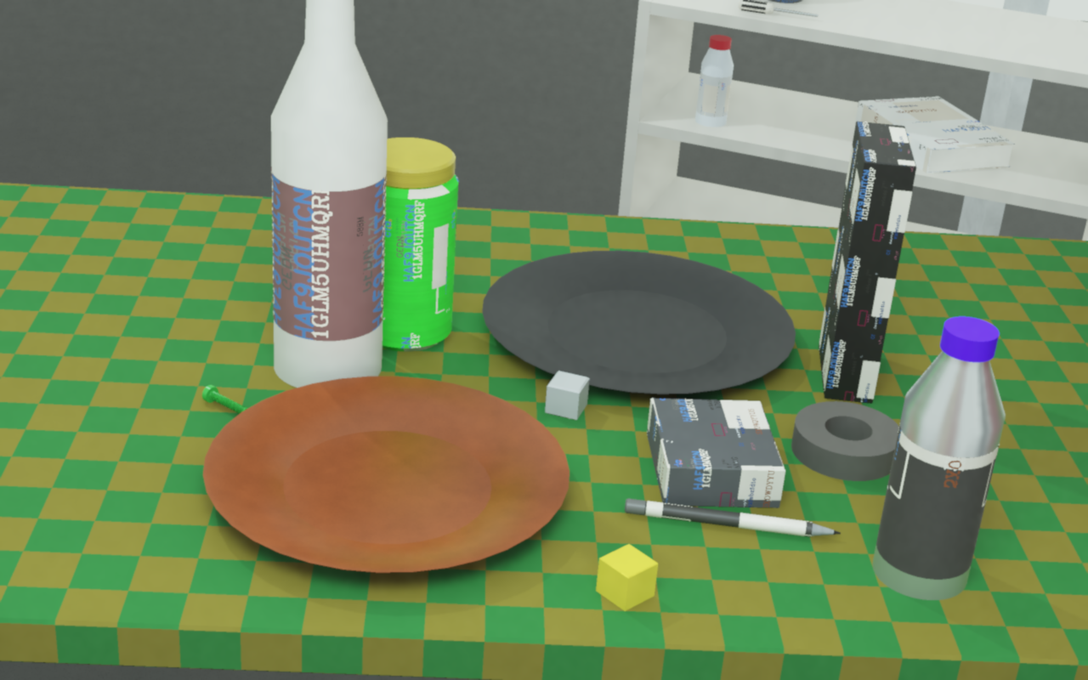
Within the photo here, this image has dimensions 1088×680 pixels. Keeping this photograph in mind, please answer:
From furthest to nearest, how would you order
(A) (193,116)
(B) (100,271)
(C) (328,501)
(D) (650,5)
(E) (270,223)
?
(A) (193,116) > (D) (650,5) > (E) (270,223) > (B) (100,271) > (C) (328,501)

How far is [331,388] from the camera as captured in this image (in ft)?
3.552

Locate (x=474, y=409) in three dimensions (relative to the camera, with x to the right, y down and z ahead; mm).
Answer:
(-46, 46, 1076)

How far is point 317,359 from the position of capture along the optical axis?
3.608 feet

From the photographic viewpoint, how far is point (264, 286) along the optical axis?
1.250 meters

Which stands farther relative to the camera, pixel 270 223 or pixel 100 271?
pixel 270 223

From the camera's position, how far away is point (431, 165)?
1.114 meters

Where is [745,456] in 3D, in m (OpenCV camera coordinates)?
(0.128, 0.074, 1.017)

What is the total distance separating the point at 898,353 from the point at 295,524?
1.658 feet

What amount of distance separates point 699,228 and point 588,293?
184mm

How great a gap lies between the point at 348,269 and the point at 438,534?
208 millimetres

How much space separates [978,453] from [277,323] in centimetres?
48.1

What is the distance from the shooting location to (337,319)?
3.567 feet

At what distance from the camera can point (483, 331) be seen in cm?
120.8

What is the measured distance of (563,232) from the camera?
138.2cm

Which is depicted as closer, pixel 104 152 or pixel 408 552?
pixel 408 552

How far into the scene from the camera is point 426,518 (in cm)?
97.6
